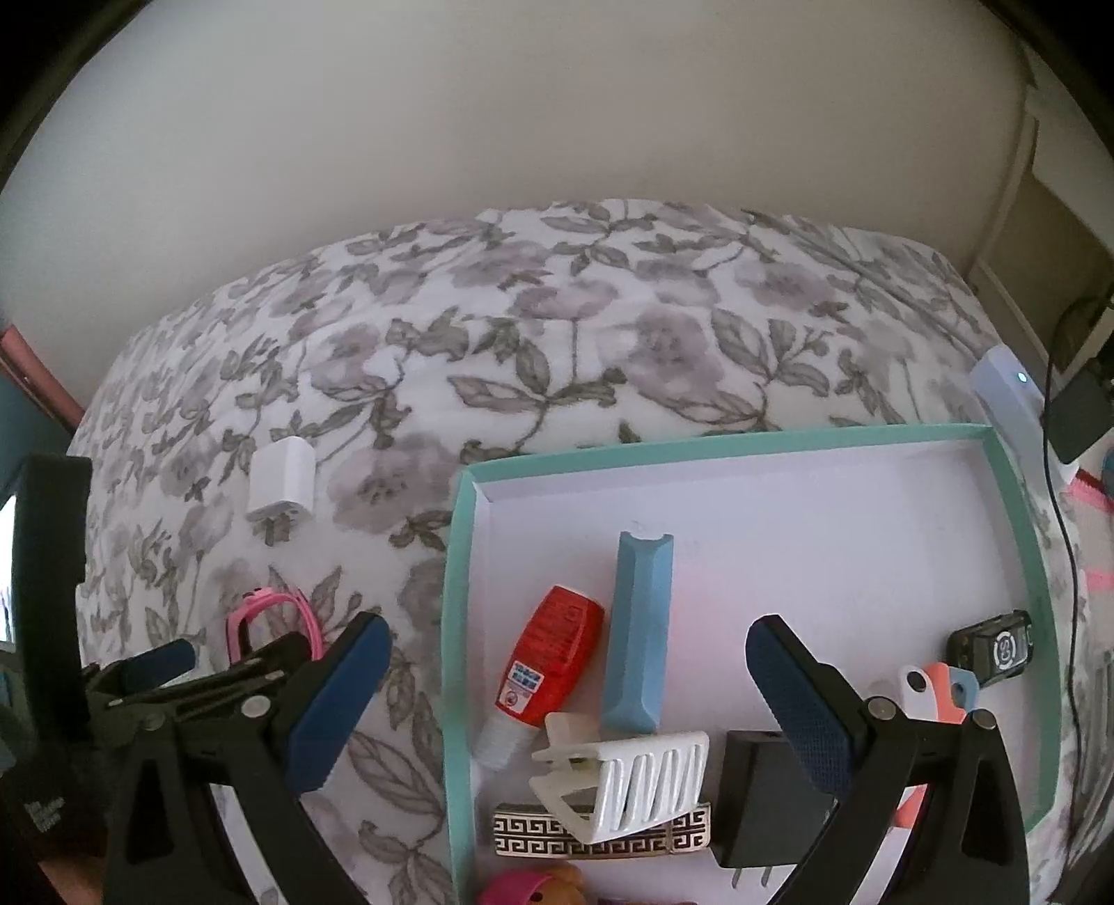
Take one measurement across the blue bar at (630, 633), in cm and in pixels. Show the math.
True span ≈ 1.9 cm
Edges: (607, 631), (668, 637)
Span in the image = √((668 - 607)² + (637 - 631)²) = 61 px
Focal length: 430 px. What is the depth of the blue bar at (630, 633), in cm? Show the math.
Depth = focal length · true span / span in the image = 430 · 1.9 / 61 = 13.4 cm
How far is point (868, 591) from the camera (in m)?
0.153
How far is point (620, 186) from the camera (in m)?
0.340
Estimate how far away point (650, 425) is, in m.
0.206
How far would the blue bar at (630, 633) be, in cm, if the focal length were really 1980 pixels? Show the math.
Depth = focal length · true span / span in the image = 1980 · 1.9 / 61 = 61.7 cm
